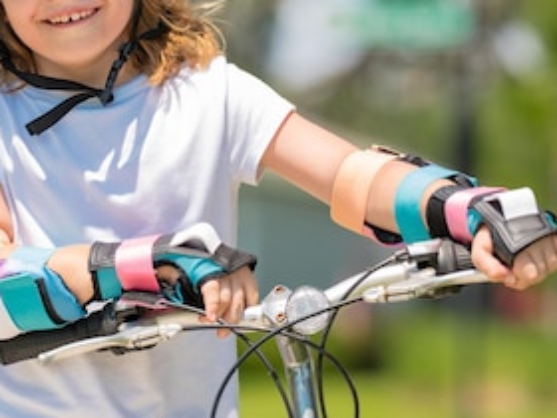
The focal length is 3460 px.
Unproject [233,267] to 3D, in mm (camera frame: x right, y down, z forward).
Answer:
(-67, 88, 5172)

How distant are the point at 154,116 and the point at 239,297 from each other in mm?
1040

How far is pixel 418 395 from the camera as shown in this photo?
4876cm

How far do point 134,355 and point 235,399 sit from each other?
0.93 feet

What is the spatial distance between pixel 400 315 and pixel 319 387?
2250 inches

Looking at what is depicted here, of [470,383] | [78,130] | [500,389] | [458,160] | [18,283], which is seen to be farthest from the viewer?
[500,389]

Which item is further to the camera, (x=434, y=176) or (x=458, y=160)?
(x=458, y=160)

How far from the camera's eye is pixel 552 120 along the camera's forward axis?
4960cm

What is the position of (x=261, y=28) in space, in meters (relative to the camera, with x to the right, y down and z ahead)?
(-0.39, -4.16, 79.82)

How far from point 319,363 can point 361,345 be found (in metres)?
46.3

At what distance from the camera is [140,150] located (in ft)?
20.1

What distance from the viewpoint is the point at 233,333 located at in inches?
236

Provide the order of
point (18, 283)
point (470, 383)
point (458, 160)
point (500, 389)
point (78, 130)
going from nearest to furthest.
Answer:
point (18, 283)
point (78, 130)
point (458, 160)
point (470, 383)
point (500, 389)

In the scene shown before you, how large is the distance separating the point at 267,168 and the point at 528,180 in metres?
58.9

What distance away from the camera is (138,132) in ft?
20.3

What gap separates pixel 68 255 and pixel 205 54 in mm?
1076

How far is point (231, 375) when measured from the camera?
5.59 metres

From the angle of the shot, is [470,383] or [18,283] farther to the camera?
[470,383]

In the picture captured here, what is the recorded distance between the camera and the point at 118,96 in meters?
6.26

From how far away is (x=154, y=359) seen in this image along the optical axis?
6042mm

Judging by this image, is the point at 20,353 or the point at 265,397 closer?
the point at 20,353

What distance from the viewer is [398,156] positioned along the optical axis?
19.5ft

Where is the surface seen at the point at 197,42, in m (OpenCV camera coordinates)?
(-0.15, -0.31, 6.38)
